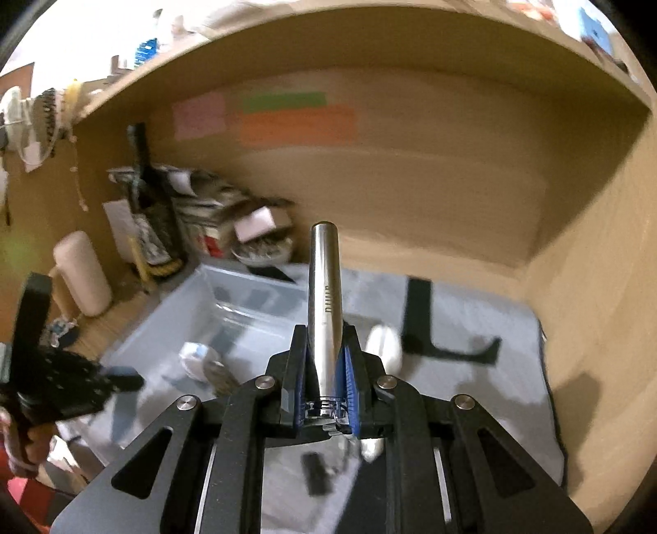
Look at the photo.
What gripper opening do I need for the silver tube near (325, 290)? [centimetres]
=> 1.5 centimetres
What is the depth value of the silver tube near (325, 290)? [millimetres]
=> 119 millimetres
